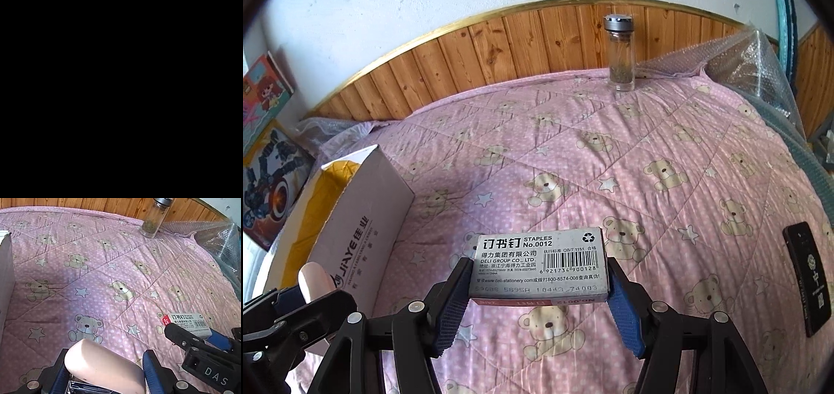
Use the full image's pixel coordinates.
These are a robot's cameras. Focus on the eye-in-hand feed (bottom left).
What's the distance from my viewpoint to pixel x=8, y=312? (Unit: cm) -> 24.9 centimeters
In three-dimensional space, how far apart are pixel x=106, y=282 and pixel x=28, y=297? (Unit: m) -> 0.174 meters
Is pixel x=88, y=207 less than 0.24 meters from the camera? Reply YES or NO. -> NO
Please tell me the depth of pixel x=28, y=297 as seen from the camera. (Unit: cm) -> 28.1 centimeters
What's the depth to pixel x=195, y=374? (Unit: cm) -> 11.2 centimeters
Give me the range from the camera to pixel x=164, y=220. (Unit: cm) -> 69.8 centimeters
